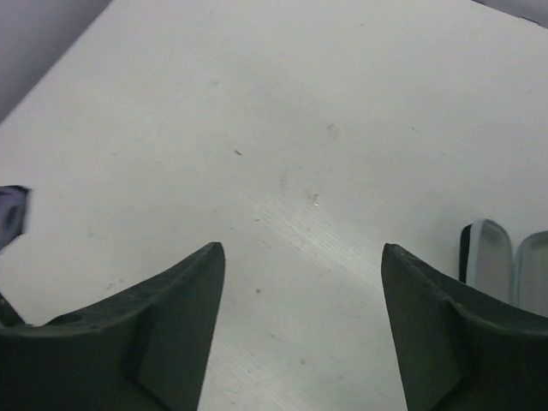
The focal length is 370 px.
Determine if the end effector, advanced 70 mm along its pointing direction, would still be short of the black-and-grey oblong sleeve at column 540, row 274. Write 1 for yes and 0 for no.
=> 1
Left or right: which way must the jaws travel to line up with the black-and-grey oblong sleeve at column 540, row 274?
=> right
